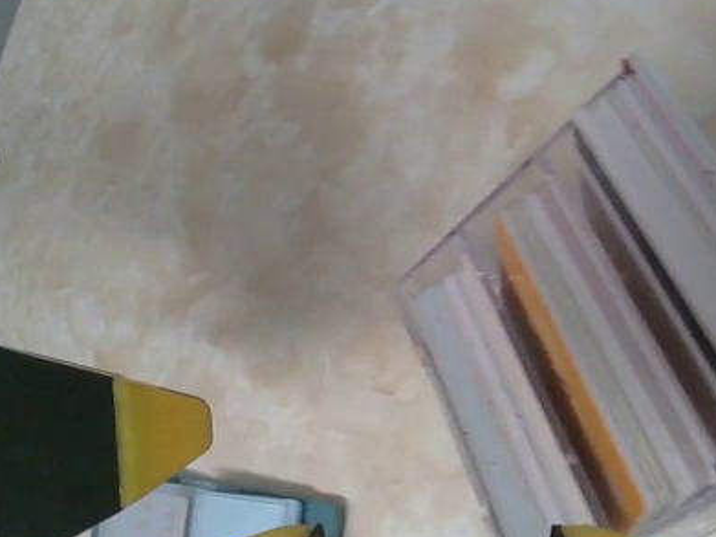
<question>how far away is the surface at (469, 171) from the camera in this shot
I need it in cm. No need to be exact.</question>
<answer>Roughly 29 cm.</answer>
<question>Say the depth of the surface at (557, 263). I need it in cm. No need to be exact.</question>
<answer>Roughly 18 cm.</answer>
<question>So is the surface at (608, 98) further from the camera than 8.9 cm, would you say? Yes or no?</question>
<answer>Yes.</answer>
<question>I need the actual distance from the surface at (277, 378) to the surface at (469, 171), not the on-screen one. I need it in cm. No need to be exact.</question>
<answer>Roughly 13 cm.</answer>
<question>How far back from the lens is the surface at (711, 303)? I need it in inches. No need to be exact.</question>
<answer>Roughly 5 in.</answer>
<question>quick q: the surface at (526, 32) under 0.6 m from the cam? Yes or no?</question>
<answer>Yes.</answer>
